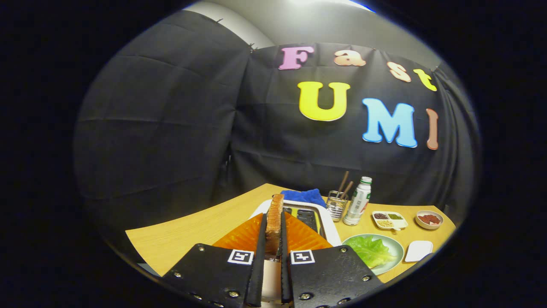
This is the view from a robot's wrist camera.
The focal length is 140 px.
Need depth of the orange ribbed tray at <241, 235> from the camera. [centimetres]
8.9 cm

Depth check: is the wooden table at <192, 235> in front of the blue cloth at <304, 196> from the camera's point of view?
yes

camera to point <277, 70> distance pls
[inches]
34.3 in

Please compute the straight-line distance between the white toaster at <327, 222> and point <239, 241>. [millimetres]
148 mm

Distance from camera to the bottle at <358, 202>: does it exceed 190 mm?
yes

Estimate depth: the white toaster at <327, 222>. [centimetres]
18.0 cm

